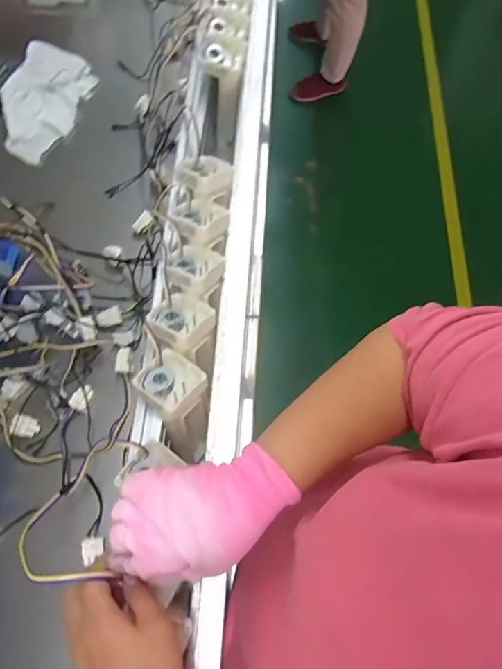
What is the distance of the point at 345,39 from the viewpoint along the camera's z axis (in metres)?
1.66

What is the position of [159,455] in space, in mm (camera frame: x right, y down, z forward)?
(-82, 108, 384)

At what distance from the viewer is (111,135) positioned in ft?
2.49

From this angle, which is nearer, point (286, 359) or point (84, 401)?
point (84, 401)

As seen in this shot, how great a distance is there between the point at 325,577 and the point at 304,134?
6.378 feet

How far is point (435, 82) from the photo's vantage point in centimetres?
195.4

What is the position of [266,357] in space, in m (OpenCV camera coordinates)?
(0.072, 0.108, 2.039)

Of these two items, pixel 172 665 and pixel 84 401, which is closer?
pixel 172 665

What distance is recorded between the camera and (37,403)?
1.858ft

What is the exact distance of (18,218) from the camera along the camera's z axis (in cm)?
54.6

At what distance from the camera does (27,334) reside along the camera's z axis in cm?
57.5

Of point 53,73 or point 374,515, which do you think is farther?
point 53,73

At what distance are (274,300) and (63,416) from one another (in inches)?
57.54

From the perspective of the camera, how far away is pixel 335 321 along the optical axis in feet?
6.92

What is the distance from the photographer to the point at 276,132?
1735mm

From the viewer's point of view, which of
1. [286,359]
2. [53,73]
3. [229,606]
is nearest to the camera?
[229,606]

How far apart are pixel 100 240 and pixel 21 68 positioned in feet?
1.15

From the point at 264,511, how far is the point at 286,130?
69.24 inches

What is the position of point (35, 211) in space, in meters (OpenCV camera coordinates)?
(-0.332, -0.188, 0.676)

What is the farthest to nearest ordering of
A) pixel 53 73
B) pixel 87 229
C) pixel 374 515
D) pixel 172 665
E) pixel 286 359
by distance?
pixel 286 359 > pixel 53 73 > pixel 87 229 > pixel 172 665 > pixel 374 515

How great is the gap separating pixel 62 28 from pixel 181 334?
2.757 feet

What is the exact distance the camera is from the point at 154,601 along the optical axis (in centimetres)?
30.9

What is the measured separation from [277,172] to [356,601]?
163.0 cm
